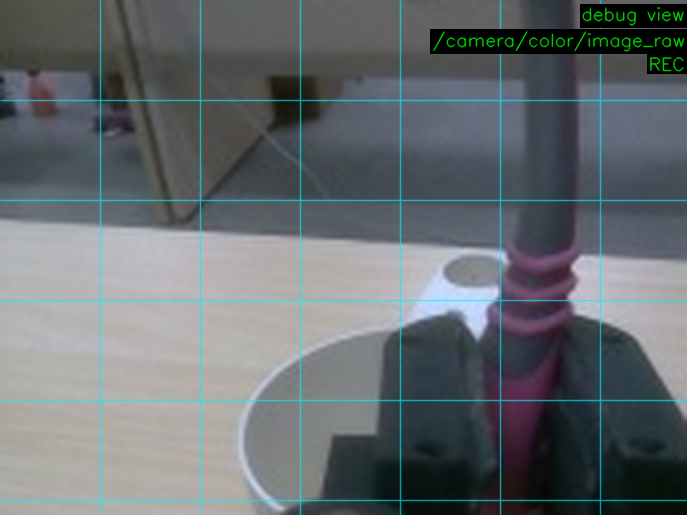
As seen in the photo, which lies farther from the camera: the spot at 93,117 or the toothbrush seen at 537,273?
the spot at 93,117
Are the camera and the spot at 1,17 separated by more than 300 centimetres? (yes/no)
no
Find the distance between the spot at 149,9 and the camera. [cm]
around 170 centimetres
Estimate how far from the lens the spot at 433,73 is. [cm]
around 162 centimetres
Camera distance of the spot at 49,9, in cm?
around 173 centimetres
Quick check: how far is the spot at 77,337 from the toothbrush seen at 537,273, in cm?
around 37 centimetres
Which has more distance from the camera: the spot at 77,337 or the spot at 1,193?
the spot at 1,193
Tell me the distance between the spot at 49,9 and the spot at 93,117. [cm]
around 71 centimetres
